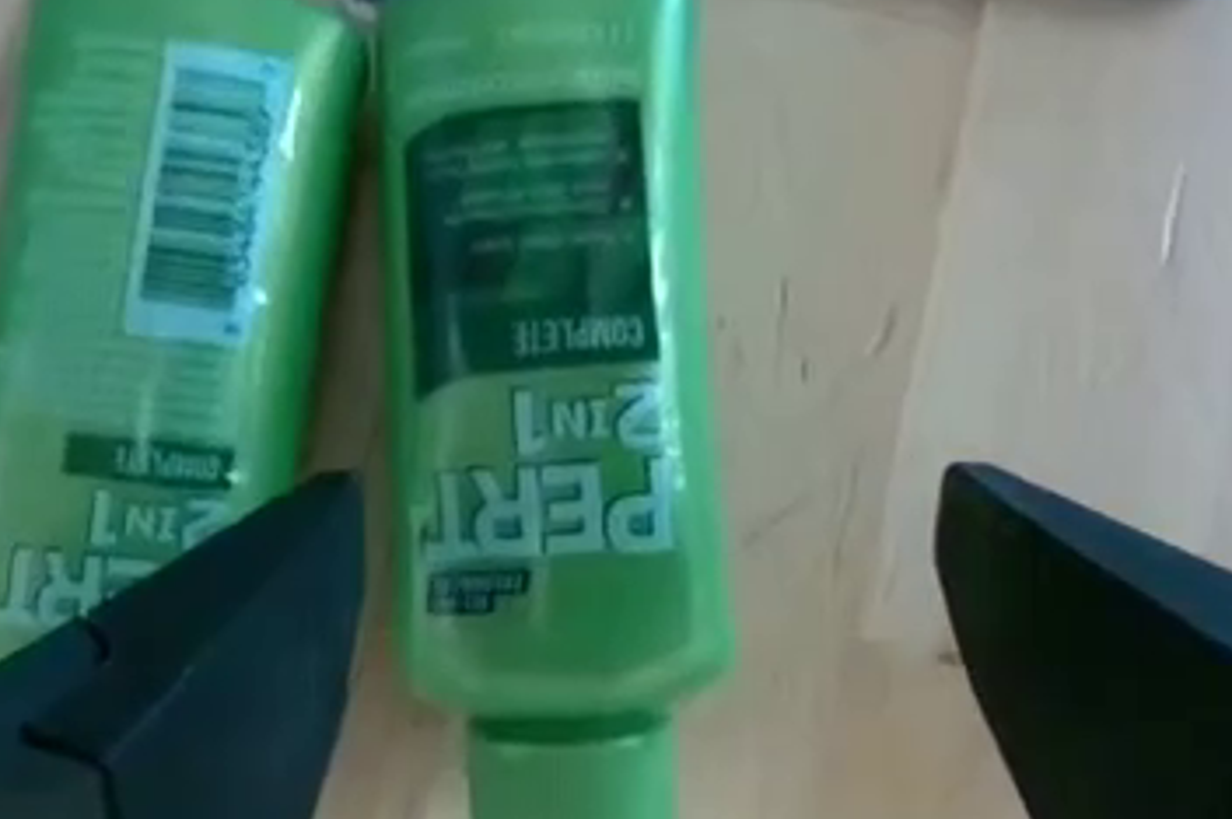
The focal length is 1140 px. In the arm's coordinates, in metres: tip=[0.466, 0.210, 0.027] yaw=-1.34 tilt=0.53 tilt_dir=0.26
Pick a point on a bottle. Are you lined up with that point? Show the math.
Bottle: pixel (561, 610)
Where the gripper would land: (678, 537)
Error right in the picture ≈ -0.012 m
Error up in the picture ≈ -0.007 m
Picture right, in the arm's axes = (cos(yaw), sin(yaw)) = (cos(-1.34), sin(-1.34)) = (0.229, -0.973)
Picture up, in the arm's axes = (-sin(yaw), cos(yaw)) = (0.973, 0.229)
Move = error right × picture right + error up × picture up = -0.012 × (0.229, -0.973) + (-0.007) × (0.973, 0.229) = (-0.010, 0.010) m
Target = tip + move = (0.466, 0.210) + (-0.010, 0.010) = (0.456, 0.220) m
Distance to move = √((-0.010)² + 0.010²) = 0.014 m
Lined up (within 0.02 m)? 0.014 < 0.02, so yes
